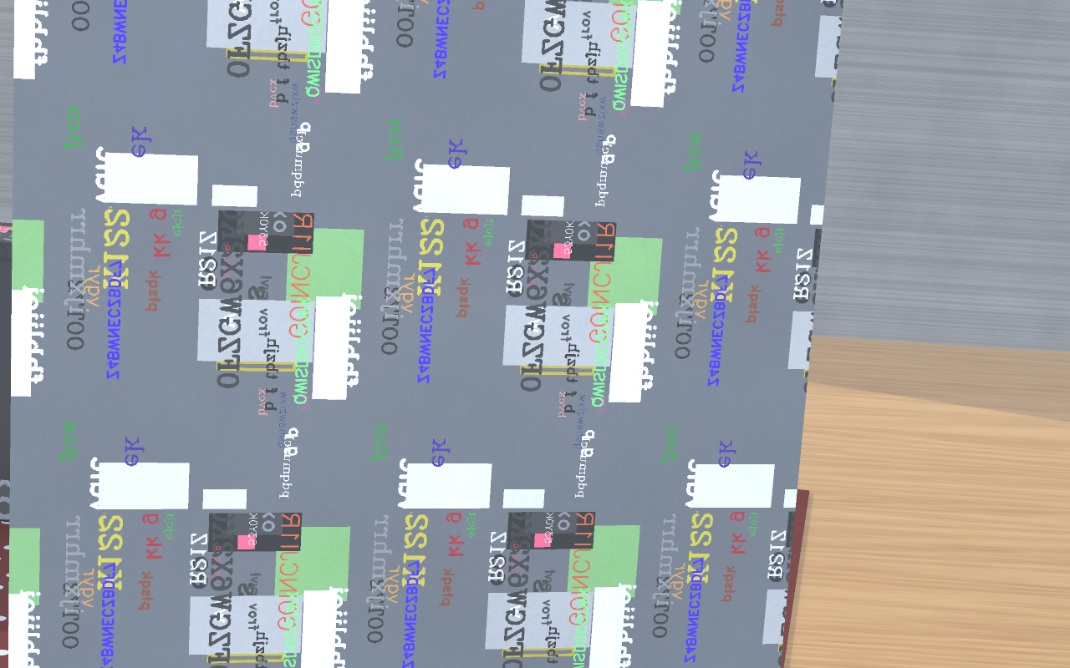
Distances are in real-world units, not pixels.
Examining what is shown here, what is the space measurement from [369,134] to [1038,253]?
2.625 feet

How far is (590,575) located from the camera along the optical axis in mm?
400

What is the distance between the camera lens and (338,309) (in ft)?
1.24

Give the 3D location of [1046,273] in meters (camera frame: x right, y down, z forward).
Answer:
(0.289, -0.034, 1.109)

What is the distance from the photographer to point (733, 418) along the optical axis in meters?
0.40

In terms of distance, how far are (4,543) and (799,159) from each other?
0.32 meters

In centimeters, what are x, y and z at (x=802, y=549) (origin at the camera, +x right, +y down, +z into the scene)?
(8.9, 7.1, 64.9)

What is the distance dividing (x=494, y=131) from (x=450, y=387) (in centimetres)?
5.1

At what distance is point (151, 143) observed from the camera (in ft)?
1.19

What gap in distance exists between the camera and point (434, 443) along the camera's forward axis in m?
0.39

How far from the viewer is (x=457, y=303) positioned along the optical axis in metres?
0.38

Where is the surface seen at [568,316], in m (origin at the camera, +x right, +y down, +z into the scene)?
(0.007, -0.003, 0.387)

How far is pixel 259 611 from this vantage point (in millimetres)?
387

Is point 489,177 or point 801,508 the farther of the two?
point 801,508

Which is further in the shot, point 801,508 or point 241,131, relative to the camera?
point 801,508

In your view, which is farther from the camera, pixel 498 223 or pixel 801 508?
pixel 801 508

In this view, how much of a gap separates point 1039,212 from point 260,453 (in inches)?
31.56

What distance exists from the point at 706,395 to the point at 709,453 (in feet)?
0.04

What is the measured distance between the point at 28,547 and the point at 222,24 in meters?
0.11

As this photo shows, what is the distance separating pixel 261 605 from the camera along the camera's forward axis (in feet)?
1.27

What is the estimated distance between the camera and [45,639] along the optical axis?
37.9 centimetres
